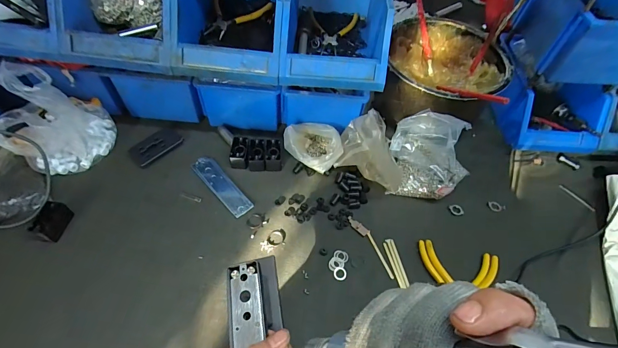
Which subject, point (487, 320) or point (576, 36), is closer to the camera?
point (487, 320)

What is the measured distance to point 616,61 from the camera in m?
0.521

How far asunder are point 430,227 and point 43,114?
70.1 cm

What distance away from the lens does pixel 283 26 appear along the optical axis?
448 mm

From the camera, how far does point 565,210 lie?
1.862 ft

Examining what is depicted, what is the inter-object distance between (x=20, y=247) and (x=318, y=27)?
0.584 metres

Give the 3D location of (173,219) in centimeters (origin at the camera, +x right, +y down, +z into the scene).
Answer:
(-21.9, 7.3, 52.4)

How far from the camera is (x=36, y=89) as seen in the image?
18.17 inches

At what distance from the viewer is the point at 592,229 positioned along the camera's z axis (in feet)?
1.789

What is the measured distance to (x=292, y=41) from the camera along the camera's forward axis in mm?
545

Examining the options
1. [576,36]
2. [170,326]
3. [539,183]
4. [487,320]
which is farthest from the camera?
[539,183]

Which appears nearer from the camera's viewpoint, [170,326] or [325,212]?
[170,326]

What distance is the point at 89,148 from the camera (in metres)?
0.567

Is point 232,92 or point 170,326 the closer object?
point 170,326

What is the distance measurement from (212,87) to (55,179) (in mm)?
306

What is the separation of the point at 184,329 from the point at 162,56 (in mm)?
378

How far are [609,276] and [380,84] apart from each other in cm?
46.0

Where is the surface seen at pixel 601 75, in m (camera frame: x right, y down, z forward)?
(0.492, -0.165, 0.546)

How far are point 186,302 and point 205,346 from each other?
0.067 m

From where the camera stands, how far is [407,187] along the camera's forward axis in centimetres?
56.3

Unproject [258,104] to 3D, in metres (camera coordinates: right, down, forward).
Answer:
(-0.090, -0.125, 0.585)

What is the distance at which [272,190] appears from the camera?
562 mm

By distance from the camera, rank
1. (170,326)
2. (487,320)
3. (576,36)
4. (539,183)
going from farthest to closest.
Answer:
(539,183)
(576,36)
(170,326)
(487,320)
